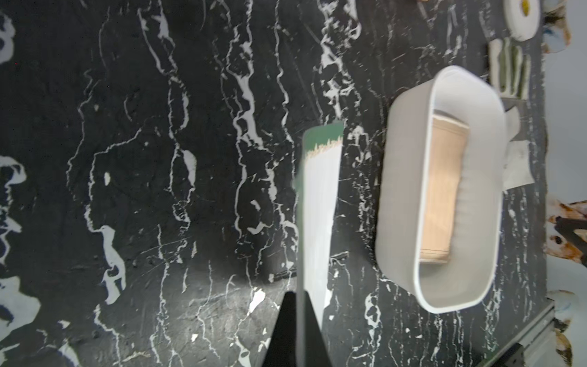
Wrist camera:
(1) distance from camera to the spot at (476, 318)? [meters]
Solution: 0.404
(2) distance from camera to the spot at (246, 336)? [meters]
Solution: 0.213
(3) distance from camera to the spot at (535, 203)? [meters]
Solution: 0.505
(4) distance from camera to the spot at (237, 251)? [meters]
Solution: 0.205
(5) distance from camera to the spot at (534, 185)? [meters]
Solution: 0.502
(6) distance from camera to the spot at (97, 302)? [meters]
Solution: 0.164
